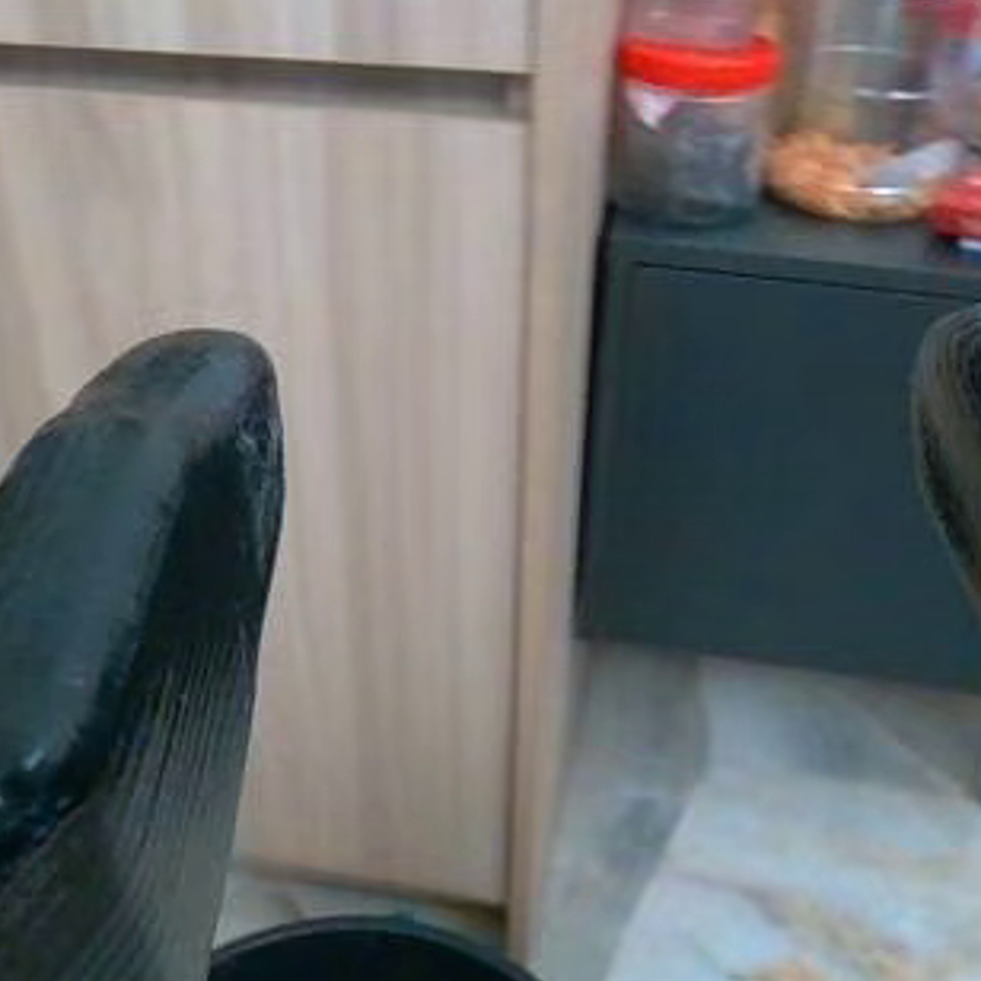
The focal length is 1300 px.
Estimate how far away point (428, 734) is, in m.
0.848
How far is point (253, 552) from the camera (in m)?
0.086
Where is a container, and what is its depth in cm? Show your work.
Position in the image: (692, 125)
Endpoints: (686, 224), (699, 50)
Size in the image = sqrt((699 - 686)^2 + (224 - 50)^2) = 174 px
True size: about 10.6 cm
Depth = focal length * true size / size in the image = 1300 * 10.6 / 174 = 79.2 cm
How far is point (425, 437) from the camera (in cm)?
72.2
